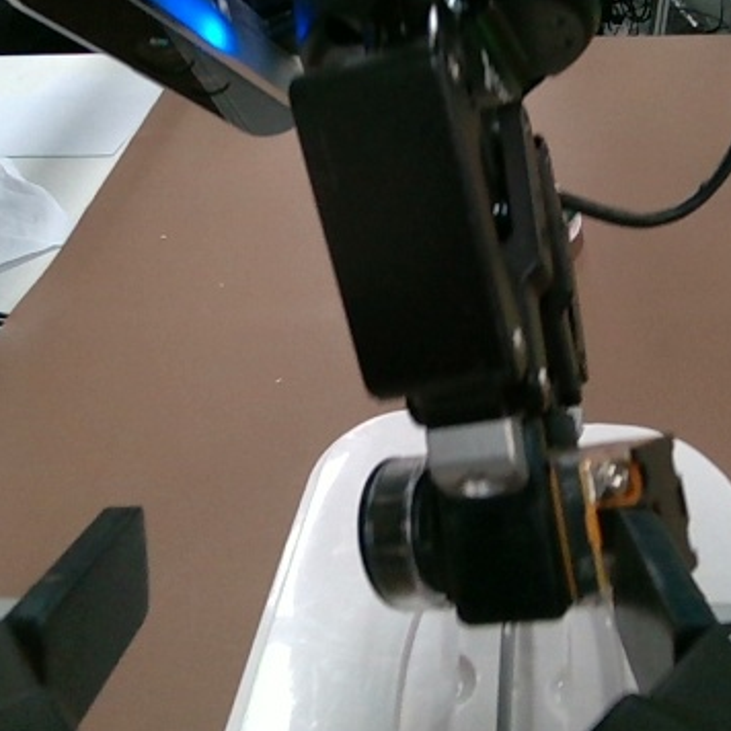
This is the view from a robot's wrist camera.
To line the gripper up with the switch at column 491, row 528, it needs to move 2.7 cm to the right.
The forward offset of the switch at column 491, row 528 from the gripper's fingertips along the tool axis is 4.3 cm.
